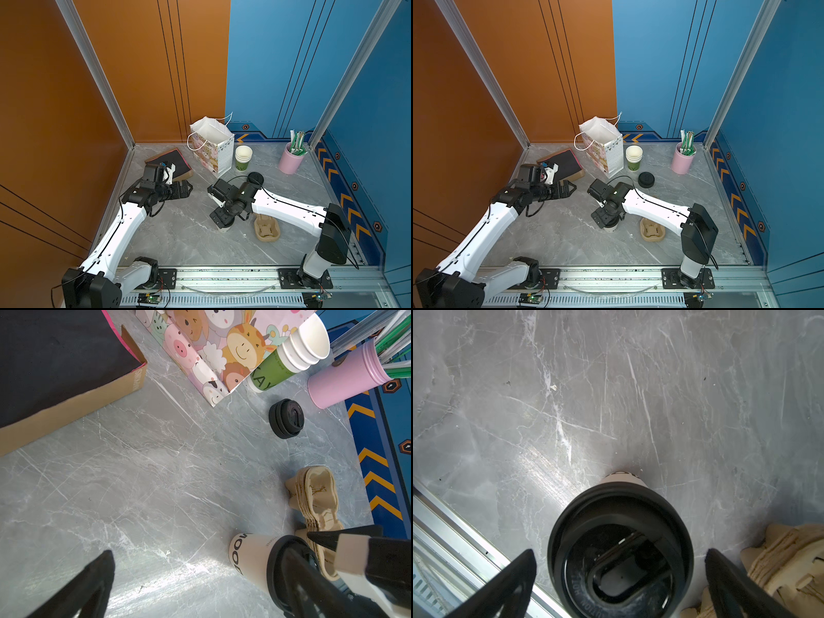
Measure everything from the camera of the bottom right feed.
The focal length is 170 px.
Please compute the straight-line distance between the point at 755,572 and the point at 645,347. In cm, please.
24.8 cm
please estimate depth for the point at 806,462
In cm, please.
20.2 cm
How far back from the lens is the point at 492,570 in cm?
23.7 cm
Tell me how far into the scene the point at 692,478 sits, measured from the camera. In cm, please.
20.9 cm
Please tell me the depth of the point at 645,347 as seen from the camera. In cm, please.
18.9 cm
